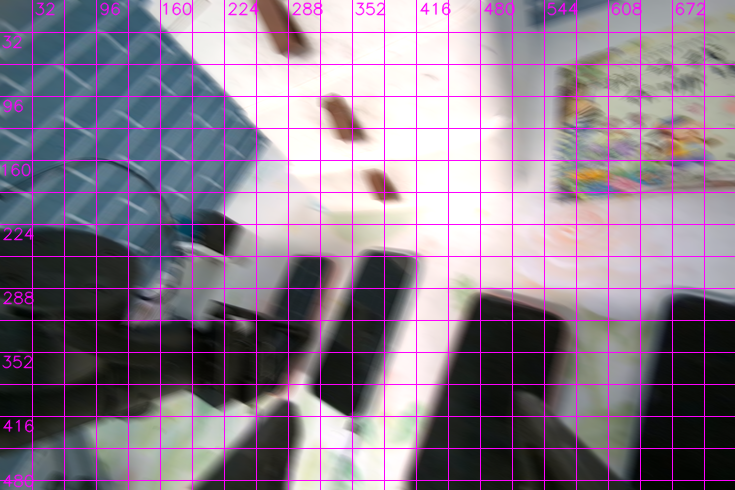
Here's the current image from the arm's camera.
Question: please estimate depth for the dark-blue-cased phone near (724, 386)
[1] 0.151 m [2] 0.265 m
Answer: 1

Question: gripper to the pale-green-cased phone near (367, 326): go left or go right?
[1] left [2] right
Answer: 1

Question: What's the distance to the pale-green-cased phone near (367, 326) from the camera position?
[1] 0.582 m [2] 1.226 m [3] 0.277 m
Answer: 3

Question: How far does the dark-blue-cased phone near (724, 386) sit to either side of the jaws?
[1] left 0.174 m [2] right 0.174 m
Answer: 2

